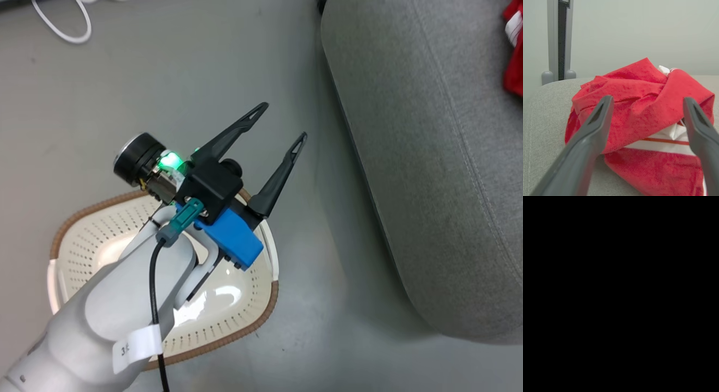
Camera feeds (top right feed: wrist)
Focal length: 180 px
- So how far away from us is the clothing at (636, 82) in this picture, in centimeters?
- About 18.6 cm from the camera.
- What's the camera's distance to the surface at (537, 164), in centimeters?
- 25.1 cm, roughly.
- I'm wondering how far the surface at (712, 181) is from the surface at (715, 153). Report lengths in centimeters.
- I get 1.0 cm.
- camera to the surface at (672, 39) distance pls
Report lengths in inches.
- It's 32.0 in away.
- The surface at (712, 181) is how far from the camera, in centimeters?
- Around 6.2 cm.
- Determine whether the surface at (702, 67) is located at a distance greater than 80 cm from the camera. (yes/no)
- yes
